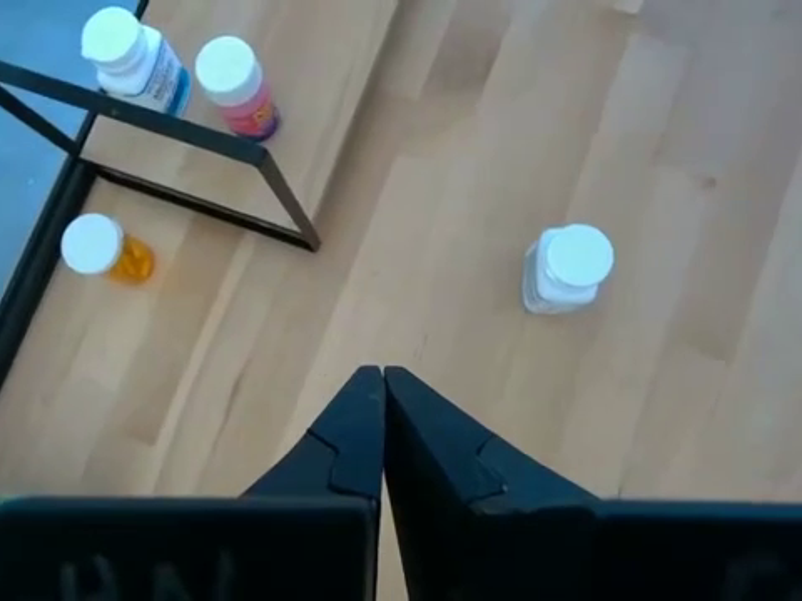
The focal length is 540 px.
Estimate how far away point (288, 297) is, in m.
0.434
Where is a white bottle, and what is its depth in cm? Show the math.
Pixel: (144, 75)
Endpoints: (84, 28), (187, 100)
Span in the image = √((187 - 84)² + (100 - 28)²) = 126 px
Real span ≈ 8.5 cm
Distance from the camera = focal length × real span / span in the image = 540 × 8.5 / 126 = 36.4 cm
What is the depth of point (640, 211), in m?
0.409
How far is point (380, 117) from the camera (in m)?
0.448
